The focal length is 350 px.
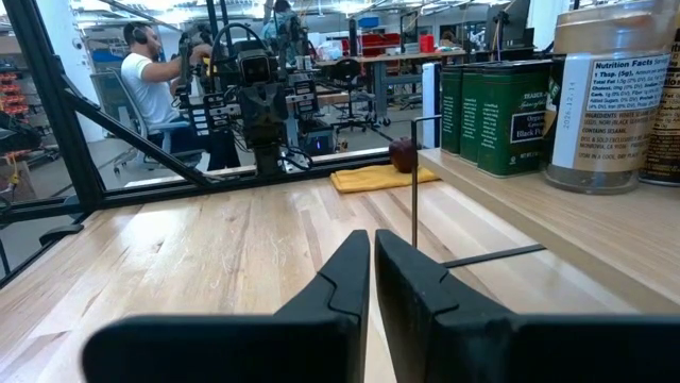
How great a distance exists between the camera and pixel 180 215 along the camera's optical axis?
0.61 meters

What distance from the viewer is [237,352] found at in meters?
0.04

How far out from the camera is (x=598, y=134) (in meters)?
0.21

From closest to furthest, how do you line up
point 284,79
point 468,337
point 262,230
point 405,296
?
point 468,337 < point 405,296 < point 262,230 < point 284,79

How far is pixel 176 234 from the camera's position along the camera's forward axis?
538 mm

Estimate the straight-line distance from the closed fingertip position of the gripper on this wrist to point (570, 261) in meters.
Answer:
0.13

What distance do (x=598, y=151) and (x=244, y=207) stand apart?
52.2 centimetres

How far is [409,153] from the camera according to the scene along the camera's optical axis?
70.6cm

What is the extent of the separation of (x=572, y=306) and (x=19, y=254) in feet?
2.51

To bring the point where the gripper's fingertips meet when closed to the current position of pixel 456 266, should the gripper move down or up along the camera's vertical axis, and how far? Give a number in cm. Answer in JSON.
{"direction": "down", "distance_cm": 6.8}

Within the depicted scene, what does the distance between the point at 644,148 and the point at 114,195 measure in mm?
832

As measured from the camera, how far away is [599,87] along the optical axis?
0.20 m

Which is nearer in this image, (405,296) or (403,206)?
(405,296)

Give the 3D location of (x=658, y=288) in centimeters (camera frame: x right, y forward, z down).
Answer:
(12.5, 13.5, 3.8)

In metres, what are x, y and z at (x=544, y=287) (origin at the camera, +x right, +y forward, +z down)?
(0.212, 0.354, 0.099)

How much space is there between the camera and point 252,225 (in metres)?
0.55

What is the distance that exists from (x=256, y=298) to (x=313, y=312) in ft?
1.13

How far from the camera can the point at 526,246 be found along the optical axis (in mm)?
428

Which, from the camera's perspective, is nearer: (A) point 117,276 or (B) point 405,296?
(B) point 405,296

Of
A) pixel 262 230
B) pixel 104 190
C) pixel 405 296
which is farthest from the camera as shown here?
pixel 104 190

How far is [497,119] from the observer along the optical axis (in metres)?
0.25

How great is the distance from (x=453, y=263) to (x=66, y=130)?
2.359 feet

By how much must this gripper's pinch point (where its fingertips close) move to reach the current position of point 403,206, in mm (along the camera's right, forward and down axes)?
(94, 457, 7)

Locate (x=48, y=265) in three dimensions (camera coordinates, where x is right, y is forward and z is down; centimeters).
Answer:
(-41.0, 48.3, 10.4)

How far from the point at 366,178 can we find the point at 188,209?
0.34 metres

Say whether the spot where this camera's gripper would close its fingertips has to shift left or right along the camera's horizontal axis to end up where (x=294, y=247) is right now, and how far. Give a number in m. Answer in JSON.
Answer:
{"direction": "left", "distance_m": 0.071}

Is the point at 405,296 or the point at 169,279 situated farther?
the point at 169,279
